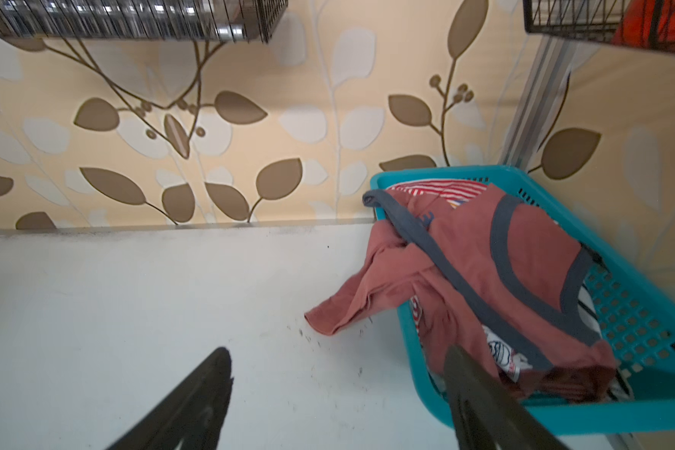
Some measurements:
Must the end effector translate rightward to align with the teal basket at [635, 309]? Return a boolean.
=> true
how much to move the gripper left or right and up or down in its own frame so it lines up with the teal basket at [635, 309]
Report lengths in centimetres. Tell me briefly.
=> Move 30.4cm to the right and 10.5cm down.
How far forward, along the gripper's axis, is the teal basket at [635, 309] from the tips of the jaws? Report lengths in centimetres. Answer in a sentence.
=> Along the tool axis, the teal basket at [635, 309] sits beyond the tool tip by 13.2cm.
